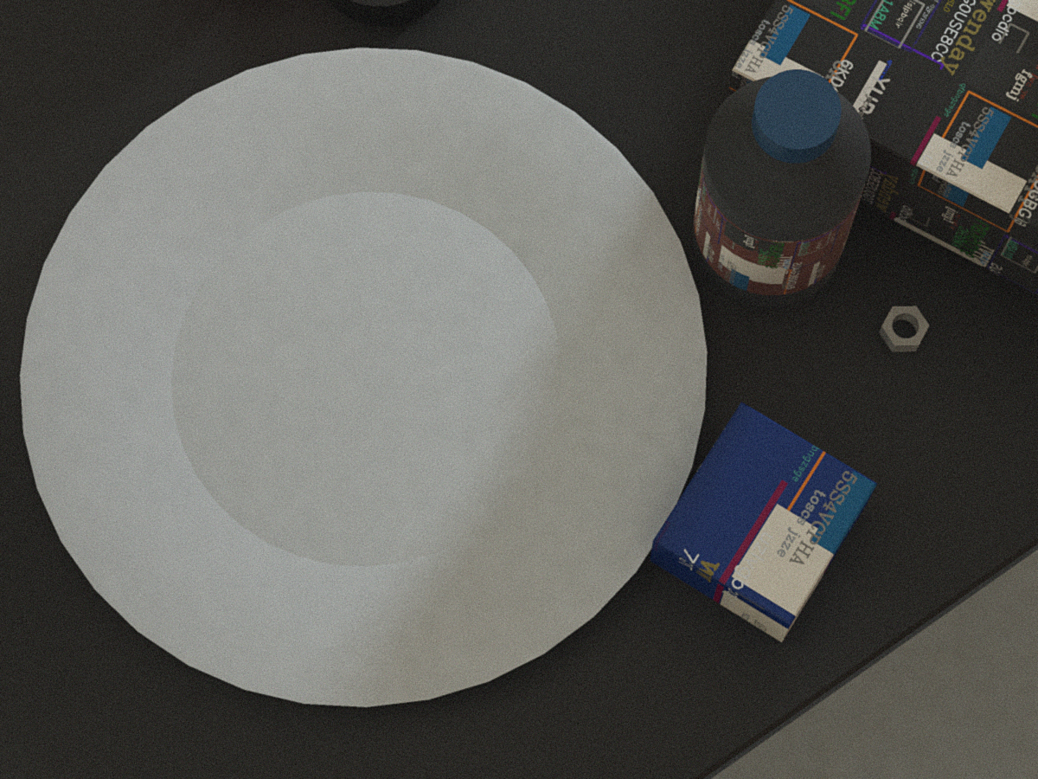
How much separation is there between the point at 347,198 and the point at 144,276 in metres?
0.086

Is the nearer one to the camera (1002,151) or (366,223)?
(1002,151)

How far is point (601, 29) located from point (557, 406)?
163 mm

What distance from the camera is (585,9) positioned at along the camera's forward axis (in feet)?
3.120

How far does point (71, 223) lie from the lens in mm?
909

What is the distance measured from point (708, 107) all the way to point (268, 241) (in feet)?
0.611

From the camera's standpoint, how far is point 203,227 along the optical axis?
0.919 metres

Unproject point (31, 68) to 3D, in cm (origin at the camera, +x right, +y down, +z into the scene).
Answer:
(-20.0, -13.2, 94.9)

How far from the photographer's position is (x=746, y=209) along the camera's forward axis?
82.8cm

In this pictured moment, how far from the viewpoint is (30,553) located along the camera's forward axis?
89.1 cm

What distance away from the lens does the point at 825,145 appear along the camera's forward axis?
802mm

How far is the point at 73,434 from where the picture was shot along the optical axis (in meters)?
0.889

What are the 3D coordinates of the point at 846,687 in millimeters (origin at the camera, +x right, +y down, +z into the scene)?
(215, 196, 1516)

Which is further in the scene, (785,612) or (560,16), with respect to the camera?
(560,16)

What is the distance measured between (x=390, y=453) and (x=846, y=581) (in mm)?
182

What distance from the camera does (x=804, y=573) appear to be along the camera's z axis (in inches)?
33.27
